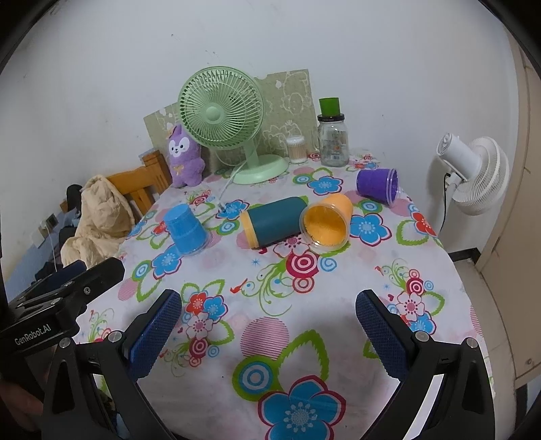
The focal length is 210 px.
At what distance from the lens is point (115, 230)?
70.8 cm

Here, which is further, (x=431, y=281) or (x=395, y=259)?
(x=395, y=259)

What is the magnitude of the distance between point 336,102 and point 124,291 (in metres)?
0.647

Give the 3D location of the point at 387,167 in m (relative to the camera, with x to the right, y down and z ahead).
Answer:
(0.434, -0.232, 0.644)

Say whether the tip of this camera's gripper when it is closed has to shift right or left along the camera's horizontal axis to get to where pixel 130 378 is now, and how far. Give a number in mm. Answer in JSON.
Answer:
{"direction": "left", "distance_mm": 47}

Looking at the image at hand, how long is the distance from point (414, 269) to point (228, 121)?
0.457 meters

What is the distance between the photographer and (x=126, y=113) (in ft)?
1.886

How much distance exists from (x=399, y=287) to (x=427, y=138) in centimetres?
65.9

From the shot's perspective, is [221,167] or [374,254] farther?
[221,167]

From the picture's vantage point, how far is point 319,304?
243mm

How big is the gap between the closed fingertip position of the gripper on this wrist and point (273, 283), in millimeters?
160

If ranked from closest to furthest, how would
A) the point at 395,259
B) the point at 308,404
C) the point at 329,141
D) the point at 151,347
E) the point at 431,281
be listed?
the point at 151,347 < the point at 308,404 < the point at 431,281 < the point at 395,259 < the point at 329,141

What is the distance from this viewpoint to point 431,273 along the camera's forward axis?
0.735 feet

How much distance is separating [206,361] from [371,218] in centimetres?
34.5

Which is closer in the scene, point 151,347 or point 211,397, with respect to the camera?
point 151,347

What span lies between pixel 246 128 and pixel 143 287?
40.4 centimetres

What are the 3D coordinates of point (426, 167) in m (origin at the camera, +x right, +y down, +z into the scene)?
(0.612, -0.248, 0.607)

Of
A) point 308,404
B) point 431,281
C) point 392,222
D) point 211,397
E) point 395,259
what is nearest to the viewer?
point 308,404

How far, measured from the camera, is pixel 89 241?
22.73 inches

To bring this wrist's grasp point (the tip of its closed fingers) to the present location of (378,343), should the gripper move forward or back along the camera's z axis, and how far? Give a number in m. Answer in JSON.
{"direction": "back", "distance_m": 0.051}

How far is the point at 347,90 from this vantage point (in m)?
0.503

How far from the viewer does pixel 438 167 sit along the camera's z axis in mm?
594

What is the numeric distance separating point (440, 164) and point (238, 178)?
77.6cm

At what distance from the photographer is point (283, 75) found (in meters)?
0.500

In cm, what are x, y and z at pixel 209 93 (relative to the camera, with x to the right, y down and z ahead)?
(-13.2, -30.7, 37.6)

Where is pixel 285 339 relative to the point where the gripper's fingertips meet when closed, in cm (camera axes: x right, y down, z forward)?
(1.9, 8.7, 8.8)

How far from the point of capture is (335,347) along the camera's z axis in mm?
195
